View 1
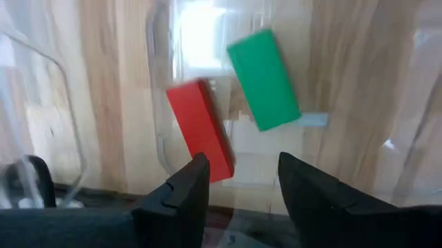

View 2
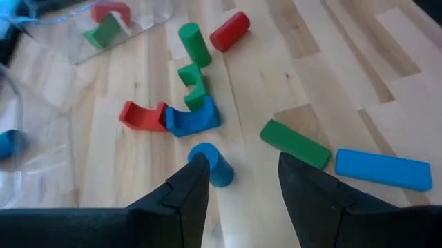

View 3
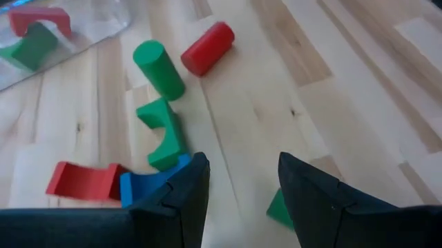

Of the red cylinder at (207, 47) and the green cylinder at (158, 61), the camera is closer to the green cylinder.
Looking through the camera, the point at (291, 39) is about 0.258 m away.
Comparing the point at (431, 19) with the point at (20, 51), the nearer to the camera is the point at (431, 19).
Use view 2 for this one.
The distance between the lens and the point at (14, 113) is 0.396 m.
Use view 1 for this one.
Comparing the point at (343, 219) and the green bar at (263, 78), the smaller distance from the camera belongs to the point at (343, 219).
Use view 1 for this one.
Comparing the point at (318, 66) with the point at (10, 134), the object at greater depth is the point at (10, 134).
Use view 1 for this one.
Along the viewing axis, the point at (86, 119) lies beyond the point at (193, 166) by 0.092 m.
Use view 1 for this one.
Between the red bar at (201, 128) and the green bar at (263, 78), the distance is 0.054 m.
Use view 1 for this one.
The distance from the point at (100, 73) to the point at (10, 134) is 0.104 m.
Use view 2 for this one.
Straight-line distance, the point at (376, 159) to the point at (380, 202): 0.182 m.
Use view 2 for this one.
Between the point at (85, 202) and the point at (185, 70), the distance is 0.214 m.
